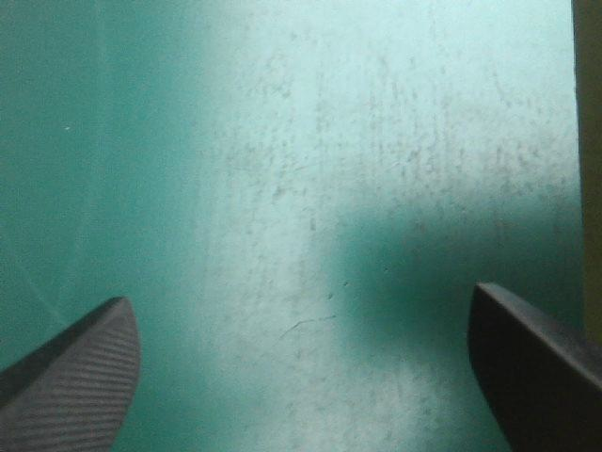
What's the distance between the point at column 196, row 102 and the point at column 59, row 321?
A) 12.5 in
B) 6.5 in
B

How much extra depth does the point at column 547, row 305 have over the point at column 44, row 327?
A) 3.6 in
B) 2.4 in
B

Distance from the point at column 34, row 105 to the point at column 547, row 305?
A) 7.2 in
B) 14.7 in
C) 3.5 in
B

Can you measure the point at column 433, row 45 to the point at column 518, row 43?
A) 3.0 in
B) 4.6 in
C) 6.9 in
A

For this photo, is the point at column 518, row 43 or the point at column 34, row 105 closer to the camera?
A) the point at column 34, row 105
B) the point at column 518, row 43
A

